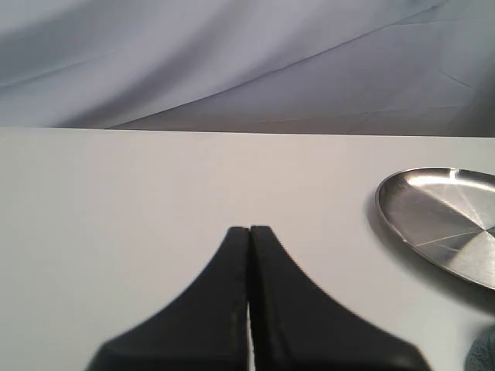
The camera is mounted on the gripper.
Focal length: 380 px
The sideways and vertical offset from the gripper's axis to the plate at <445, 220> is 239 mm to the right and 150 mm down.
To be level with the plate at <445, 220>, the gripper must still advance 312 mm.
